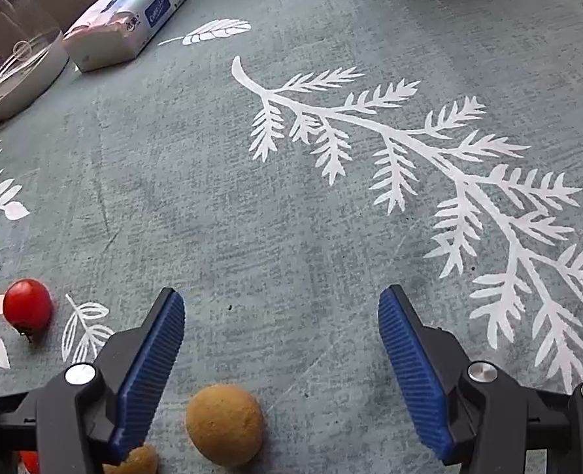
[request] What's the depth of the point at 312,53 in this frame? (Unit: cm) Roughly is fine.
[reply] 24 centimetres.
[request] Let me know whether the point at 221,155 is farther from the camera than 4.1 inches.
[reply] Yes.
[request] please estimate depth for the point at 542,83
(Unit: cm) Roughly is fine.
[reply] 17 centimetres.
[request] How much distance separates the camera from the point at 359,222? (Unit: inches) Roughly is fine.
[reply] 7 inches.
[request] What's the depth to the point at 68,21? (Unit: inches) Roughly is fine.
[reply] 21 inches.
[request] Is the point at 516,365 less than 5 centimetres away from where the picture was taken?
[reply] No.
